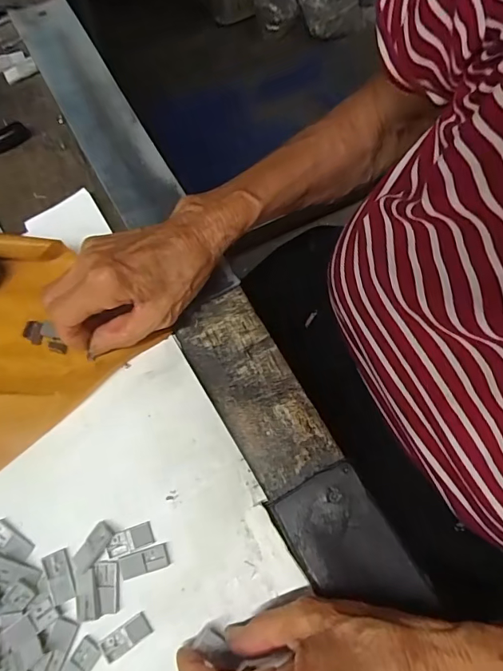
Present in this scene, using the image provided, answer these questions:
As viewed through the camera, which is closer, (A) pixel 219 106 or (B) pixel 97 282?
(B) pixel 97 282

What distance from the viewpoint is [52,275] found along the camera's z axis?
0.332 m

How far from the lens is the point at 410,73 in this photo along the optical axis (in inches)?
10.72

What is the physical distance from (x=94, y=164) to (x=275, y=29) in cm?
125.5

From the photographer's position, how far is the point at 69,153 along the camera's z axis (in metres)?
0.382

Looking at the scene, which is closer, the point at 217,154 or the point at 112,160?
the point at 112,160

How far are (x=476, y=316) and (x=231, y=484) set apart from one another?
0.166 meters

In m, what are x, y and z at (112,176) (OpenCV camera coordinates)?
(-0.111, -0.124, 0.367)

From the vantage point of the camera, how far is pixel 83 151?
371 mm

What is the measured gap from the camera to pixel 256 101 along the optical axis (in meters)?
1.104

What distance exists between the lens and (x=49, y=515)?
0.892 feet

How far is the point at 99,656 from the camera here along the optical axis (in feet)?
0.793

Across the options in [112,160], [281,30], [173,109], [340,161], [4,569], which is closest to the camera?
[4,569]

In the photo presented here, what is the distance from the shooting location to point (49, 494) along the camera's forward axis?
0.906ft

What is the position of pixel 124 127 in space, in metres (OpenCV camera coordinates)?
(-0.107, -0.170, 0.389)

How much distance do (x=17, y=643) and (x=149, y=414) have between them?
5.70 inches

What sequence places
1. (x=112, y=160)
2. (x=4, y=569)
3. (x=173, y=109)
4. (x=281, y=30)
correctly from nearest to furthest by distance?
(x=4, y=569), (x=112, y=160), (x=173, y=109), (x=281, y=30)

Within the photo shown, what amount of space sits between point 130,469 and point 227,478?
2.42 inches

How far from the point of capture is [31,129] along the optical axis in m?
0.390

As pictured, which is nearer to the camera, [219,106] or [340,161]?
[340,161]

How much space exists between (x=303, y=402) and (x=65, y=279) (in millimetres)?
170

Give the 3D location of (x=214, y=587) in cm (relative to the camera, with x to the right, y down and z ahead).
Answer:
(-2.2, 15.0, 25.8)

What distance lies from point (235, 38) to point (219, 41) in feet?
0.203
